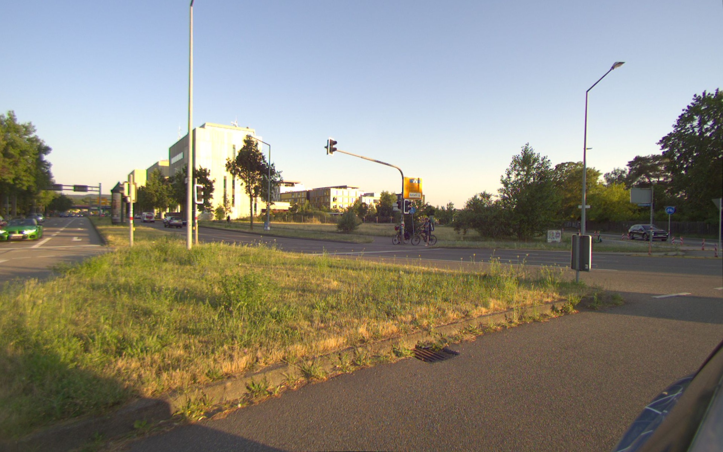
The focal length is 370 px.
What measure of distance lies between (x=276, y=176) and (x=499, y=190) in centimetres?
2543

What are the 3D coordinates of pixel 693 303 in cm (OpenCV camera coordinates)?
(637, 148, 707)

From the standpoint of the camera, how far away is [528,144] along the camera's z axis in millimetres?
30702

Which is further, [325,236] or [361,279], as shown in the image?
[325,236]

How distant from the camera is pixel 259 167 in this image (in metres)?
44.5

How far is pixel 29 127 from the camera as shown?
47473 millimetres

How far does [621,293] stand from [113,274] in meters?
10.9

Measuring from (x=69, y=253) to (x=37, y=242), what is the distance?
9317 mm

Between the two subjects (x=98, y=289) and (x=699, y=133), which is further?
(x=699, y=133)

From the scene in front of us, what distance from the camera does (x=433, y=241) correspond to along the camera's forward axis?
93.5 ft

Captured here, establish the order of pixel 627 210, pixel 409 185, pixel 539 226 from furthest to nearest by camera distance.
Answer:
pixel 627 210, pixel 539 226, pixel 409 185

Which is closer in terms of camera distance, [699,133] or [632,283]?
[632,283]

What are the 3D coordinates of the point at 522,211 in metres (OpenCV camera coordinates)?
(13.80, -0.82, 31.14)

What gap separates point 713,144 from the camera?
1905 inches

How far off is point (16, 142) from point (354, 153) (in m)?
45.7

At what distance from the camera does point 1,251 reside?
16.6 m

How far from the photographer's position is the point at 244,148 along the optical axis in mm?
45323

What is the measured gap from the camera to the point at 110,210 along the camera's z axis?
1789 inches

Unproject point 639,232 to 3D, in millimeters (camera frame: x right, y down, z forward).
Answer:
(29006, 1116, 38352)

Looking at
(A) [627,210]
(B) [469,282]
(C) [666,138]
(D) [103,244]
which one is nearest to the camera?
(B) [469,282]

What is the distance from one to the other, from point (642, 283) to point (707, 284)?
1.76m

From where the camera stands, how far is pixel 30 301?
4987mm

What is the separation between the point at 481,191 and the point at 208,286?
2844cm
